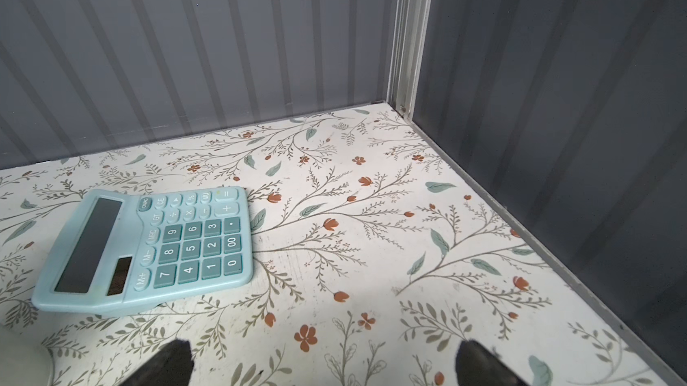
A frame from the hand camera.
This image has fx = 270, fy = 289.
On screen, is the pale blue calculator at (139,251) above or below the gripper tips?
above
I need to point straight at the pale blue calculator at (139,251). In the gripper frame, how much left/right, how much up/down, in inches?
6.0 in left and 2.1 in down
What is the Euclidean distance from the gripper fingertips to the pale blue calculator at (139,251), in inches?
roughly 8.1 in
